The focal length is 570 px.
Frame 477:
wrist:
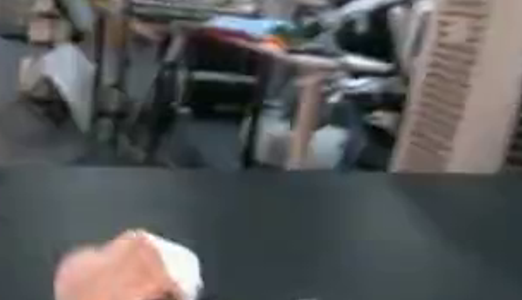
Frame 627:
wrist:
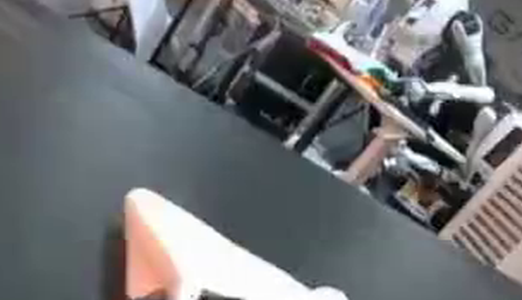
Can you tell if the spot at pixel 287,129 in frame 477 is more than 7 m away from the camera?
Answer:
No.
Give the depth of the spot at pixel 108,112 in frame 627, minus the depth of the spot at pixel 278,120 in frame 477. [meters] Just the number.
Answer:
-2.86
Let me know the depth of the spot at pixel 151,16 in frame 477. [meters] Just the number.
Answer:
2.55
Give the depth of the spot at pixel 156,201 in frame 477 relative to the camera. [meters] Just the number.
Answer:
0.57
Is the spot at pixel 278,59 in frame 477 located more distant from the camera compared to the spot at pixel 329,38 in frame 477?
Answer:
No.
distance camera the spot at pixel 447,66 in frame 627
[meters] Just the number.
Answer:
3.20
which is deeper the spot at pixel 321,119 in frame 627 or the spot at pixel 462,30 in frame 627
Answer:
spot at pixel 462,30 in frame 627
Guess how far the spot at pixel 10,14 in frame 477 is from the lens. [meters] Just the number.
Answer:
5.89
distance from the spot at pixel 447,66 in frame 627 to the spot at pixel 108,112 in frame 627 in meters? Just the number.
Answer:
3.02
